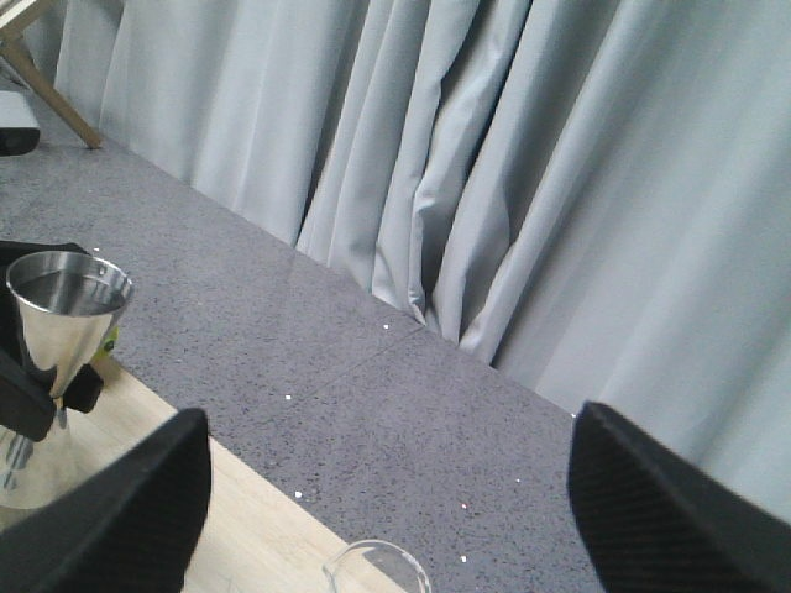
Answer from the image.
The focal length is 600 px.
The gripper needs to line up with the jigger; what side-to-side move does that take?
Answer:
left 132 millimeters
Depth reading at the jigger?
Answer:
242 millimeters
